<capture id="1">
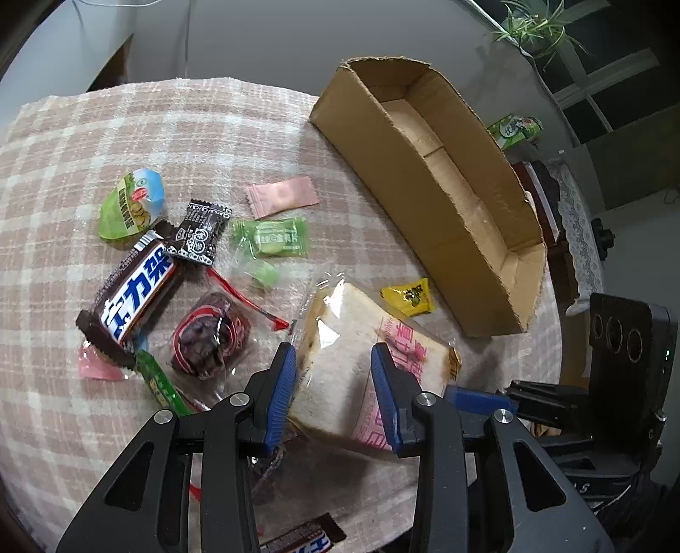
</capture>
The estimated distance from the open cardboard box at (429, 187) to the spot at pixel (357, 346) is 4.3 inches.
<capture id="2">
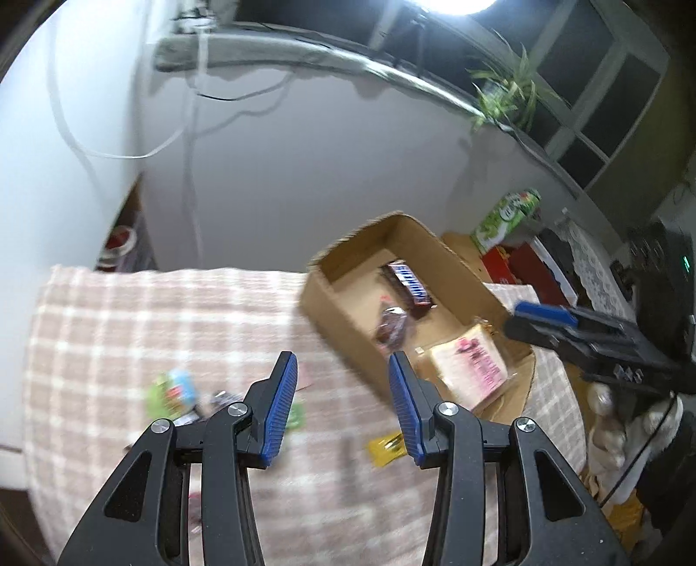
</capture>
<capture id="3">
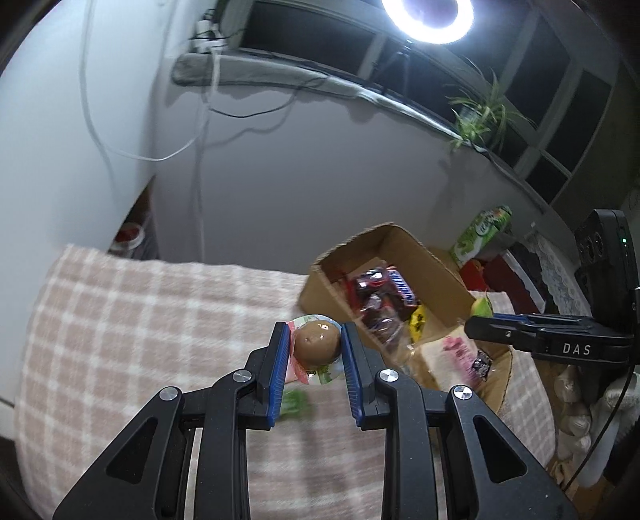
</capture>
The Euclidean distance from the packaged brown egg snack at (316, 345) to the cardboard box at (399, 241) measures 10.0 inches.
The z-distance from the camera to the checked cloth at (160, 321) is 7.9 inches.
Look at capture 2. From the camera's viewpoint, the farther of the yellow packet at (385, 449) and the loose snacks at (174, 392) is the yellow packet.
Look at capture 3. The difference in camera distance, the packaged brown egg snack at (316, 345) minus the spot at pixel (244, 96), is -12.7 inches.
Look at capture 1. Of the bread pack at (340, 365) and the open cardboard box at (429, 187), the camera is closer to the bread pack.
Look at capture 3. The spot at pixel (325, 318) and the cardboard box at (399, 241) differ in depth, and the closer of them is the spot at pixel (325, 318).
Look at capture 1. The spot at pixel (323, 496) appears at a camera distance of 5.3 inches.
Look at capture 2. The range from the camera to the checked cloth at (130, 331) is 7.5 inches.
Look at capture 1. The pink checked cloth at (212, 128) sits 5.8 inches from the camera.
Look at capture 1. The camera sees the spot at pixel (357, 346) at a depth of 5.0 inches.
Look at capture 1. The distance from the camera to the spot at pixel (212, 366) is 4.0 inches.
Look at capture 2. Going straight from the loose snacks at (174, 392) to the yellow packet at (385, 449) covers 7.4 inches.
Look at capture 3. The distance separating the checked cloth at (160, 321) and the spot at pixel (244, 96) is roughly 19.4 inches.
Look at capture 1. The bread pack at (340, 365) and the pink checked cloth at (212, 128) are 7.0 inches apart.
